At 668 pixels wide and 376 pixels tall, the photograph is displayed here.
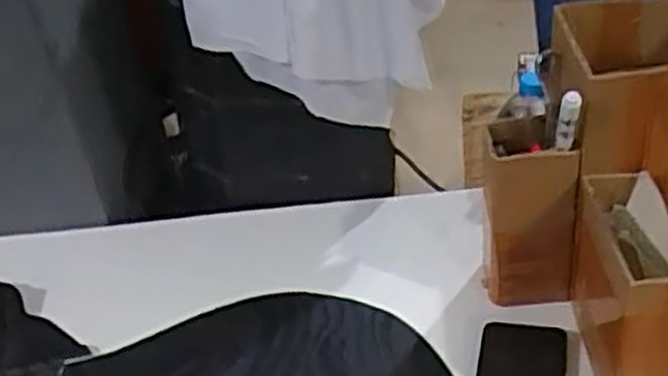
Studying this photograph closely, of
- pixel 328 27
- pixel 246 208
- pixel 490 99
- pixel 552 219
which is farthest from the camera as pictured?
pixel 490 99

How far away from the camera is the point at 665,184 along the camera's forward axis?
690 millimetres

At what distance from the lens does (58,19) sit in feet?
2.887

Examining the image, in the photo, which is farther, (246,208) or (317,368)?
(246,208)

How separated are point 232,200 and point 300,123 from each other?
147 millimetres

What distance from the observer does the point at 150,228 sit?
3.099ft

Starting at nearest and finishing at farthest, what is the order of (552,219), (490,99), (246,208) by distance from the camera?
(552,219), (246,208), (490,99)

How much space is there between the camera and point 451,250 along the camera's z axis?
0.849 m

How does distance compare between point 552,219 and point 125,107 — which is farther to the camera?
point 125,107

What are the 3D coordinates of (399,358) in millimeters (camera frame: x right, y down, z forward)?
(61, 159, 749)

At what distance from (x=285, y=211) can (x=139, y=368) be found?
10.01 inches

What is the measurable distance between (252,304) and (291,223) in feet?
0.425

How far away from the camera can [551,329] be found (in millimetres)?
745

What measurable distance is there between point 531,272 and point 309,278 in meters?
0.241

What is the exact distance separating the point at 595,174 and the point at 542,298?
0.472ft

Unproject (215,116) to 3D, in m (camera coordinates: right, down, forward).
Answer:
(-0.130, -0.079, 0.929)

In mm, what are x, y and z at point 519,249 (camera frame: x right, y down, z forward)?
(179, 59, 768)

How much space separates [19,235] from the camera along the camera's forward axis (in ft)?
3.107

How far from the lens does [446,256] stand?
2.767 feet

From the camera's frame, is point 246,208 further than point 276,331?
Yes

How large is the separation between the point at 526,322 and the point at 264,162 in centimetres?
35.2

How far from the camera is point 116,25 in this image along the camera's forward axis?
961mm

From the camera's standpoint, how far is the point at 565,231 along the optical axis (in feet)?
2.418
